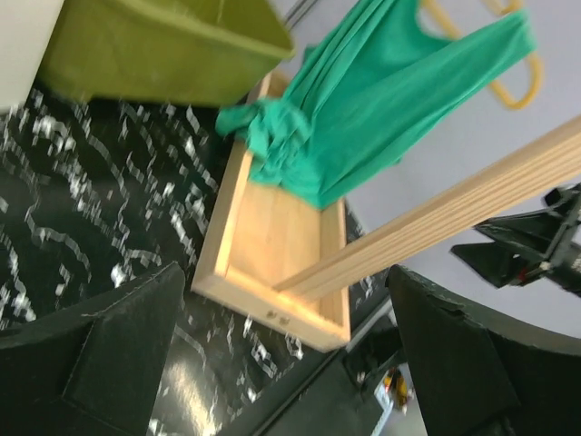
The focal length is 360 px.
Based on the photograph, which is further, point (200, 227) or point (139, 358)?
point (200, 227)

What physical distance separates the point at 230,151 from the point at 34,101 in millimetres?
286

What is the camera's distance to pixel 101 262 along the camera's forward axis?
368 millimetres

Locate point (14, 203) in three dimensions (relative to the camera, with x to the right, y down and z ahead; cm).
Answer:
(-26.7, -1.8, 33.6)

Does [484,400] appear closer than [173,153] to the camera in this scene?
Yes

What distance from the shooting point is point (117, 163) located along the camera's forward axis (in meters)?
0.440

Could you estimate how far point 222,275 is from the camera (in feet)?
1.332

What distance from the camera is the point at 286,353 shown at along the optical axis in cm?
48.7

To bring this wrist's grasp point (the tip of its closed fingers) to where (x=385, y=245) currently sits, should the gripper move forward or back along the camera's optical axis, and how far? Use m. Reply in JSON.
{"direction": "forward", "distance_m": 0.221}

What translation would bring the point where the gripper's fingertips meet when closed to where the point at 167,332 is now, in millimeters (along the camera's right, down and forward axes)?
(-43, 21, -21)

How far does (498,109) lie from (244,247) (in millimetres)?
618

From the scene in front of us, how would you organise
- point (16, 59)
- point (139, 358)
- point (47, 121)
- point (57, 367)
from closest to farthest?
point (57, 367)
point (139, 358)
point (16, 59)
point (47, 121)

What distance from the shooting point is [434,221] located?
0.338 metres

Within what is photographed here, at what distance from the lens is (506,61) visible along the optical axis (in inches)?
19.81

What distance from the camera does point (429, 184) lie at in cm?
84.1

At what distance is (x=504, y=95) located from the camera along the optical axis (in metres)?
0.730

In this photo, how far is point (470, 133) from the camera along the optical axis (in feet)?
2.546

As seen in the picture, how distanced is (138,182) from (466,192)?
0.376 m

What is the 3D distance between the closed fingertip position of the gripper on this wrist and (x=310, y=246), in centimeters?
49.1

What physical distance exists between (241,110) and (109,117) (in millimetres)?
242

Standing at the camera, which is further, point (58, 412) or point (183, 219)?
point (183, 219)

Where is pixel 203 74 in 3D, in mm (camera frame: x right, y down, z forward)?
(-125, -207, 499)

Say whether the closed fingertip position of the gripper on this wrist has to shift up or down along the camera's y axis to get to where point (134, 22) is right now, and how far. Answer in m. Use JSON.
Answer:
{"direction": "up", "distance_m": 0.221}

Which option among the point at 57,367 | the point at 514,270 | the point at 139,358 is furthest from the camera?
the point at 514,270

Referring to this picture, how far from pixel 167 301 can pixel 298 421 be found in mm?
393

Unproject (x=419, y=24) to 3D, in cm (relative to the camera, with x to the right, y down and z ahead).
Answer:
(21.6, -33.3, 59.1)

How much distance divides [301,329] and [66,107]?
1.352ft
